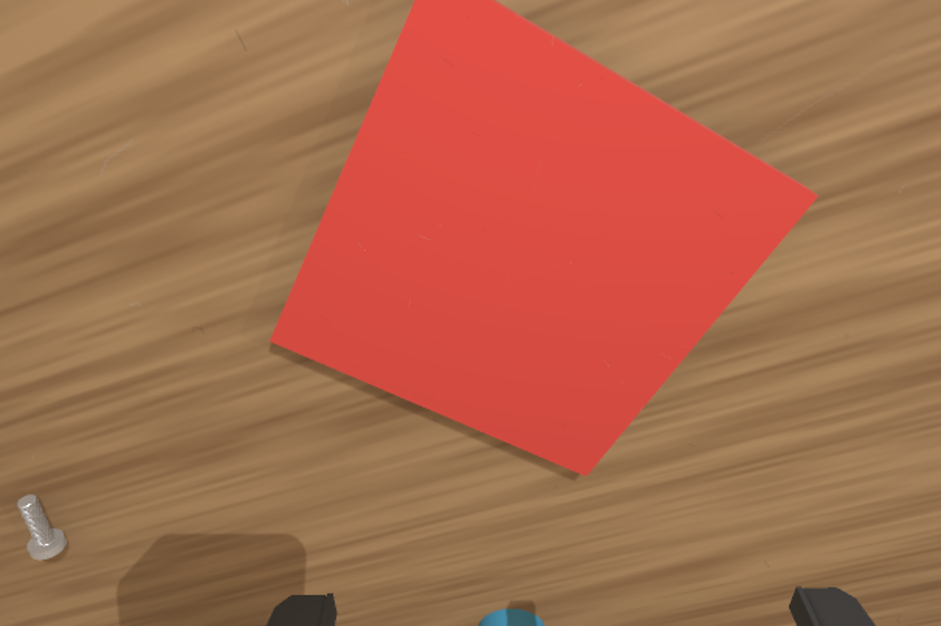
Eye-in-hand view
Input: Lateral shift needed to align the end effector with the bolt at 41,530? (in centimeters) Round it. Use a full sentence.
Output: The arm's lateral step to align the jaws with the bolt at 41,530 is 14 cm to the left.
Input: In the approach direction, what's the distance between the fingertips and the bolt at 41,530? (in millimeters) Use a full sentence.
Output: The gripper's remaining advance to be level with the bolt at 41,530 is 76 mm.
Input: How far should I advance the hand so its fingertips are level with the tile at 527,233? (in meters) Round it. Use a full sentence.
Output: The along-axis distance from the fingertips to the tile at 527,233 works out to 0.08 m.
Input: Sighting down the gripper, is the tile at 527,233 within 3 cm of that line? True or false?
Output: true
